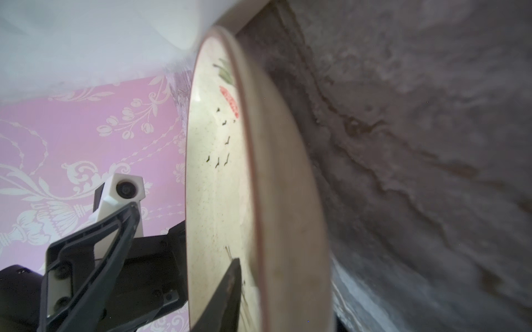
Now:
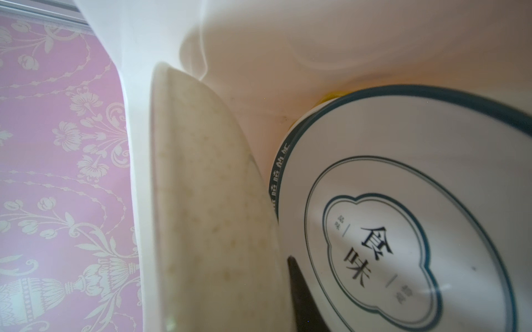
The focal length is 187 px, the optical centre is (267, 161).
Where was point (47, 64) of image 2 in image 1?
out of view
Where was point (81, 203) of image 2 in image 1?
out of view
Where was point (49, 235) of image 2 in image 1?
out of view
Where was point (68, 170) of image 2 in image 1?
out of view
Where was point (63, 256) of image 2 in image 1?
out of view
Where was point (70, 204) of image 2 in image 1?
out of view
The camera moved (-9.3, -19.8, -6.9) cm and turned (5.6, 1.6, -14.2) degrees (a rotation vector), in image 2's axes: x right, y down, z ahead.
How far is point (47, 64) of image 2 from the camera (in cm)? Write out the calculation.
Match in image 1: out of view, so can't triangulate
Estimated depth ≈ 33.5 cm
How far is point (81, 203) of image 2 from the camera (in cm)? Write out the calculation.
Match in image 1: out of view, so can't triangulate
Estimated depth ≈ 37.2 cm
